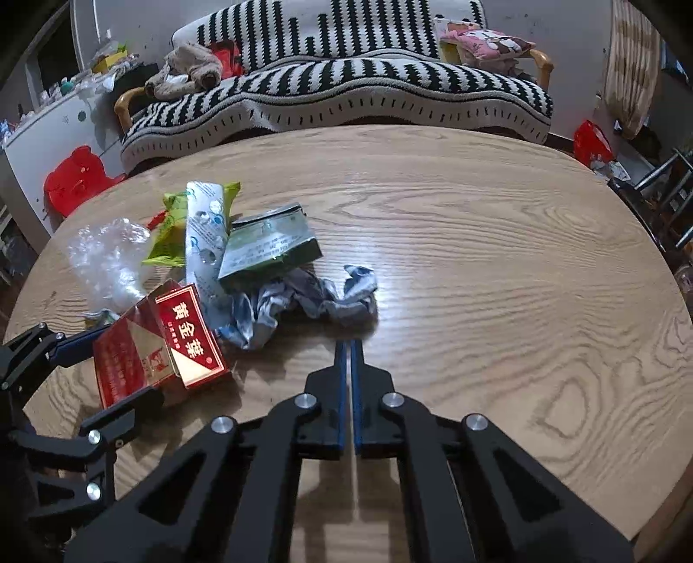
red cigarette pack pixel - (126, 367)
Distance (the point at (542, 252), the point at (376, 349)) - 16.4cm
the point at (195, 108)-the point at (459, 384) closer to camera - the point at (459, 384)
